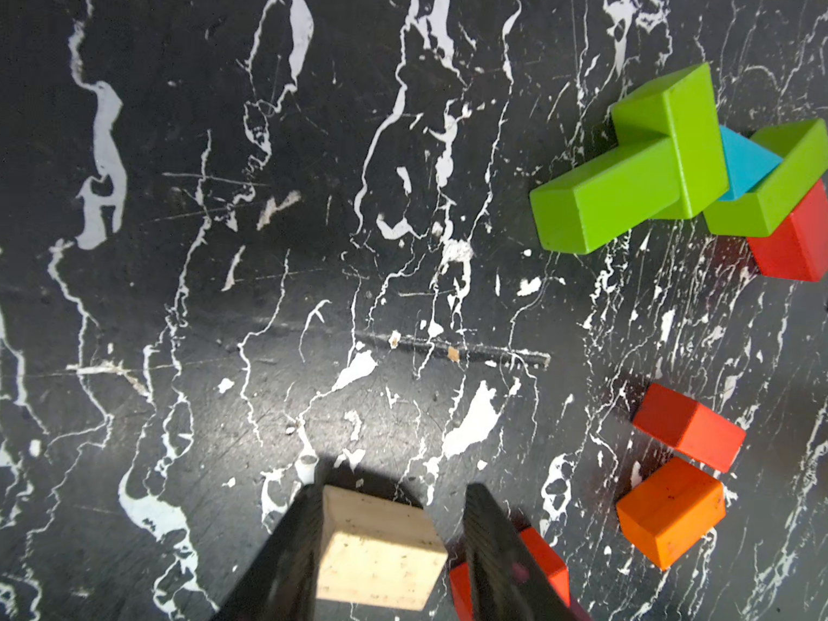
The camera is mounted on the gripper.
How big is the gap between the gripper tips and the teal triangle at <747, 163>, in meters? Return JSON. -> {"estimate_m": 0.230}
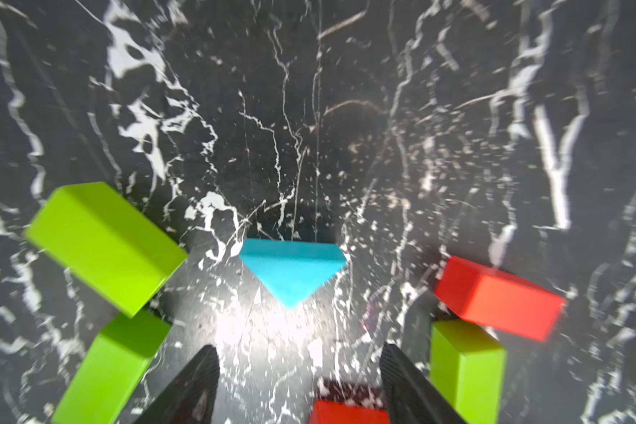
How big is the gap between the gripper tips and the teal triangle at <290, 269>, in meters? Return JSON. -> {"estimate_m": 0.037}
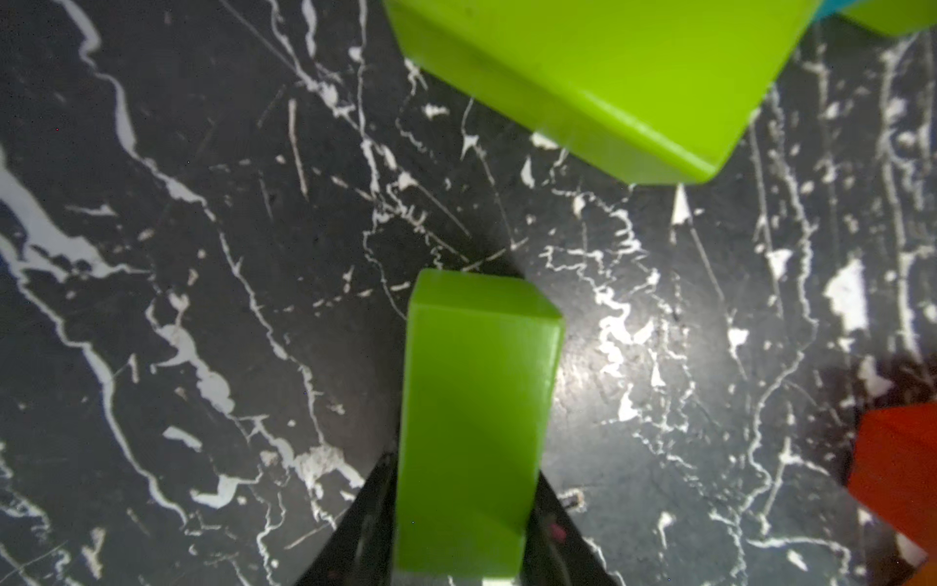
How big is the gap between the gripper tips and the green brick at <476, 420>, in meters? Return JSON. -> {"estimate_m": 0.037}
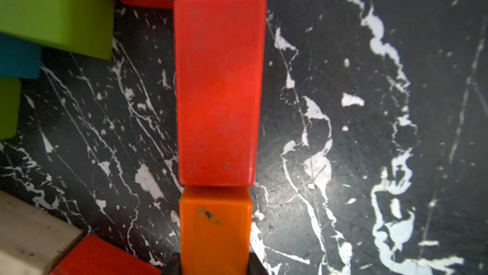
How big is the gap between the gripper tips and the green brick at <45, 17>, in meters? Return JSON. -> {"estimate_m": 0.111}
